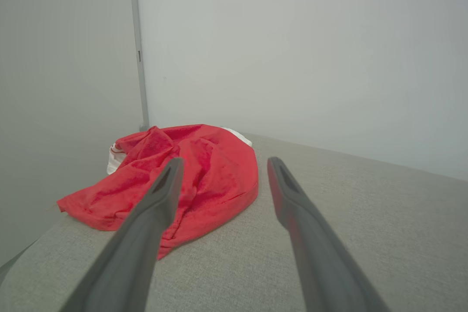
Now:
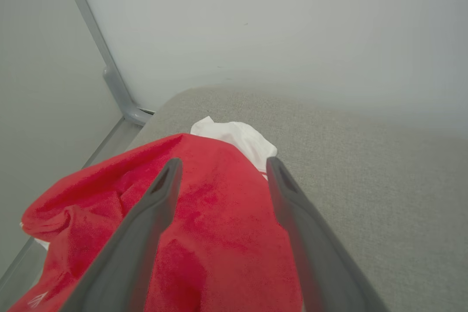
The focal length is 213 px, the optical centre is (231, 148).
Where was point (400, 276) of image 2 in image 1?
[322, 185]
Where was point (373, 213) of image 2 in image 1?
[309, 166]
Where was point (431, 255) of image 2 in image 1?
[342, 180]
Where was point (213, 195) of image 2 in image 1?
[218, 143]
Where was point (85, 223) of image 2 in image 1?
[156, 136]
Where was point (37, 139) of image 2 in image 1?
[81, 152]
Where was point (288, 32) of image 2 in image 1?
[263, 97]
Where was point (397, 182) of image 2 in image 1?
[325, 158]
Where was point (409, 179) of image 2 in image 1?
[333, 158]
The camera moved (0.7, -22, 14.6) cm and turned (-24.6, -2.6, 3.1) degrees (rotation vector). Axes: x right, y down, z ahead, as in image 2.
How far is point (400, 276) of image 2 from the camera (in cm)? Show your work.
In image 1: (322, 185)
Lens distortion: too large to triangulate
Depth by eye: about 19.3 cm
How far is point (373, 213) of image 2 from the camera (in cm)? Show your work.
In image 1: (309, 166)
Lens distortion: small
With the camera's turn undone = (309, 166) rotated by (24.6, 2.6, -3.1) degrees = (324, 66)
Parallax in y = 66 - 213 = -147 px
Pixels from centre = 66 - 148 = -82 px
Depth = (focal length * move down - pixels from centre * move ahead) / parallax = (213 * (-22) - (-82) * 14.6) / (-147) = (-4686 - (-1197.2)) / (-147) = -3488.8 / (-147) = 23.7 cm
